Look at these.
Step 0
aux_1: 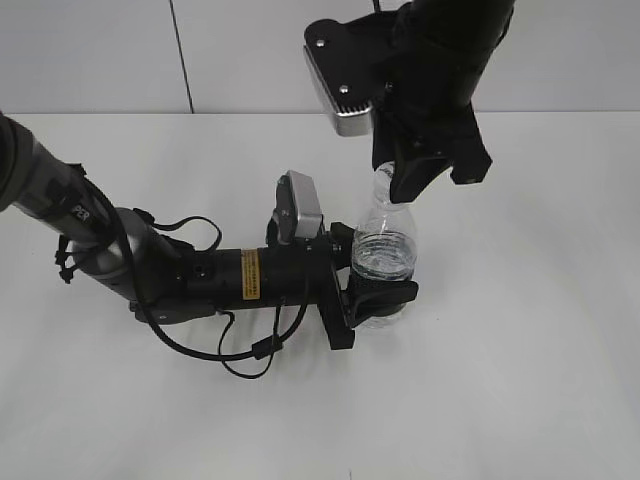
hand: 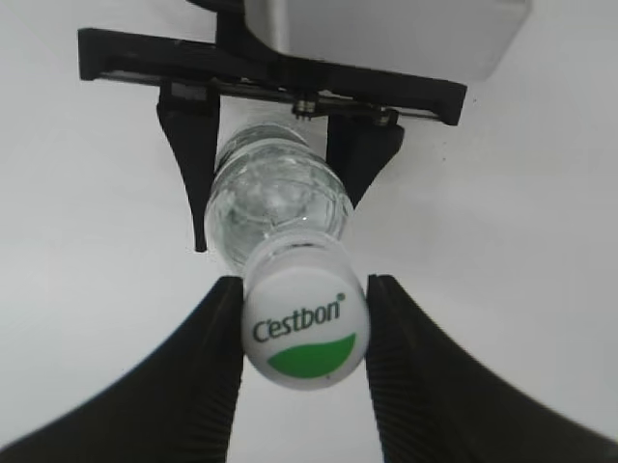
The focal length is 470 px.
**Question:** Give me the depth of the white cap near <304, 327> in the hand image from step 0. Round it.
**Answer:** 11 centimeters

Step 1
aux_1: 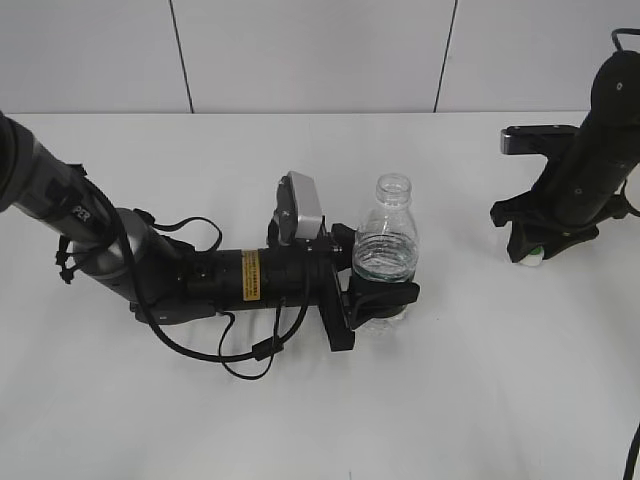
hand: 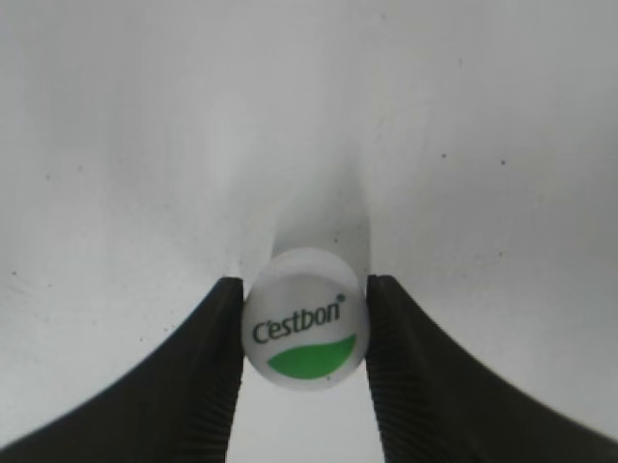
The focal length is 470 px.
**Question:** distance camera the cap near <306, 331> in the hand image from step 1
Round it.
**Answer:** 11 centimeters

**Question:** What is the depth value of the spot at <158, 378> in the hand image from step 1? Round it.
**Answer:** 8 centimeters

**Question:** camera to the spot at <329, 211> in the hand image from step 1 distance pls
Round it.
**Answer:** 14 centimeters

